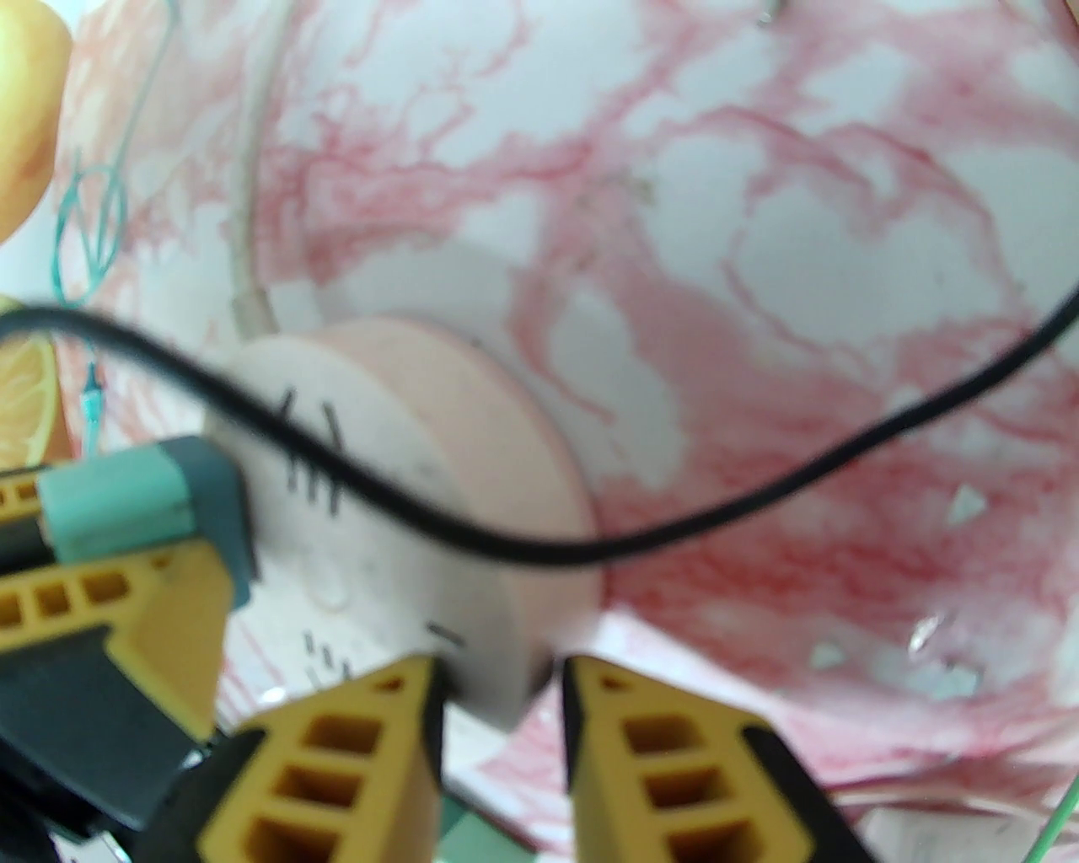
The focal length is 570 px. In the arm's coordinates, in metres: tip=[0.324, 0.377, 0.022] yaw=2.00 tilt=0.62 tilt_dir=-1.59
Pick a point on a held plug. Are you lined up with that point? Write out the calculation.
Held plug: pixel (118, 496)
Spot straight below the gripper: (518, 686)
Gap right in the image ~ -0.069 m
Gap up in the image ~ 0.032 m
Image right, in the arm's axes = (cos(yaw), sin(yaw)) = (cos(2.00), sin(2.00)) = (-0.416, 0.909)
Image up, in the arm's axes = (-sin(yaw), cos(yaw)) = (-0.909, -0.416)
Move = gap right * image right + gap up * image up = -0.069 * (-0.416, 0.909) + 0.032 * (-0.909, -0.416) = (0.000, -0.076) m
Goal = tip + move = (0.324, 0.377) + (0.000, -0.076) = (0.324, 0.301) m
Length of the move = sqrt(0.000**2 + (-0.076)**2) = 0.076 m
Lined up (within 0.02 m)? 0.076 >= 0.02, so no
